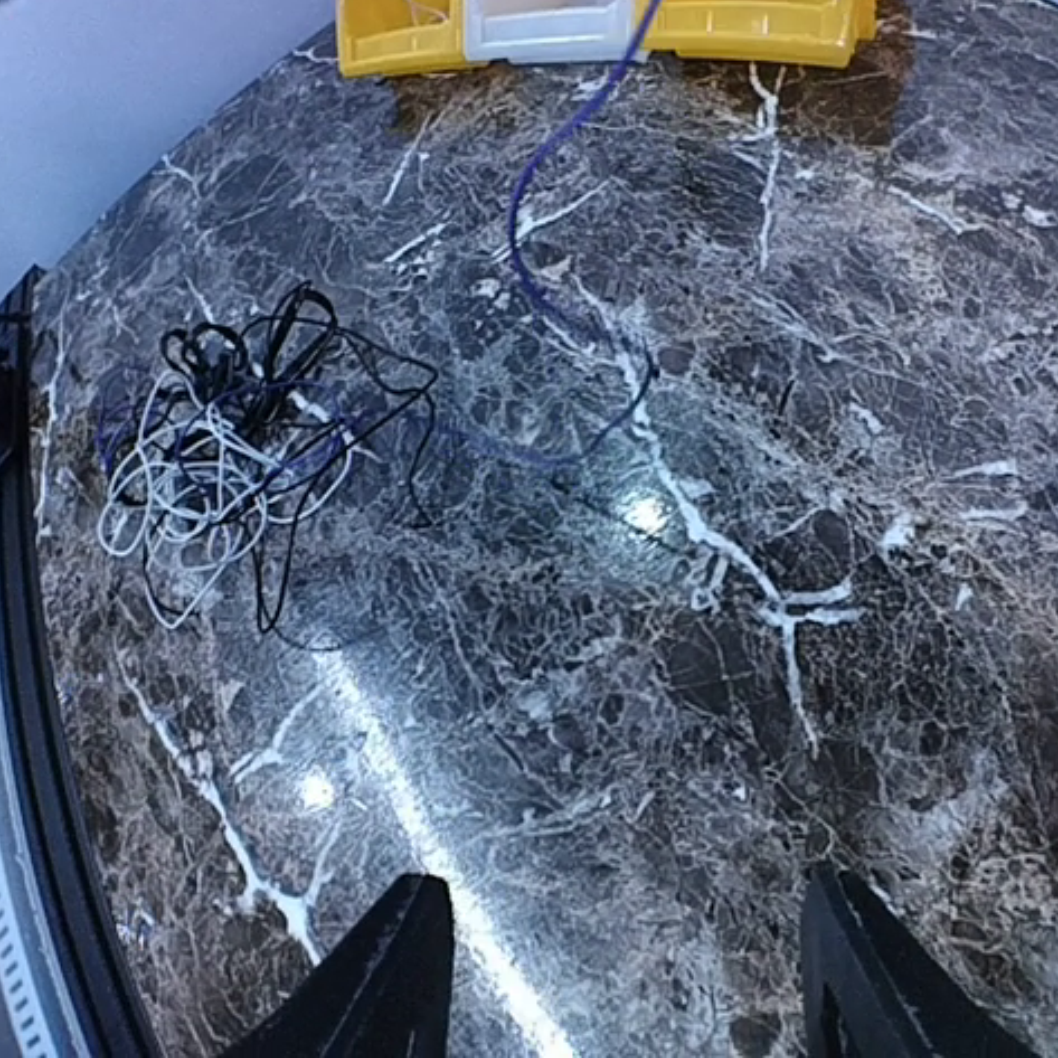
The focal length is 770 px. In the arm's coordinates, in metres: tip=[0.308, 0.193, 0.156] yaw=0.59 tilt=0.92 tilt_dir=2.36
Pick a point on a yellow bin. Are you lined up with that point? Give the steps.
Yellow bin: at (770, 23)
Spot straight below the gripper: (744, 885)
Error right in the picture ≈ 0.053 m
Error up in the picture ≈ 0.374 m
Picture right, in the arm's axes = (cos(yaw), sin(yaw)) = (cos(0.59), sin(0.59)) = (0.831, 0.556)
Picture up, in the arm's axes = (-sin(yaw), cos(yaw)) = (-0.556, 0.831)
Move = error right * picture right + error up * picture up = 0.053 * (0.831, 0.556) + 0.374 * (-0.556, 0.831) = (-0.164, 0.340) m
Target = tip + move = (0.308, 0.193) + (-0.164, 0.340) = (0.144, 0.533) m
Distance to move = sqrt((-0.164)^2 + 0.340^2) = 0.377 m
Lined up (within 0.02 m)? 0.377 >= 0.02, so no
